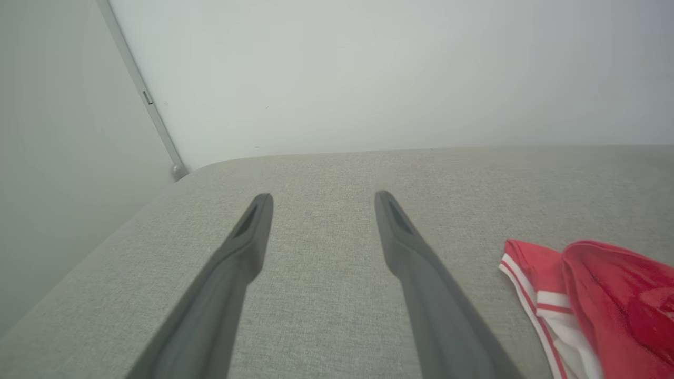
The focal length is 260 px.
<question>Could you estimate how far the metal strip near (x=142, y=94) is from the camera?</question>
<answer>69.2 cm, roughly.</answer>
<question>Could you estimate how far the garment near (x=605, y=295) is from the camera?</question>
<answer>15.1 cm, roughly.</answer>
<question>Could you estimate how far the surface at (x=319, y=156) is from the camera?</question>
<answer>47.2 cm, roughly.</answer>
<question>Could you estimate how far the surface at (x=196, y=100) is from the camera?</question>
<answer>70.2 cm, roughly.</answer>
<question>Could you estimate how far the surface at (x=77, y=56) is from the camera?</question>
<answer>53.5 cm, roughly.</answer>
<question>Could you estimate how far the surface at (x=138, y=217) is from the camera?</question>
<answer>38.1 cm, roughly.</answer>
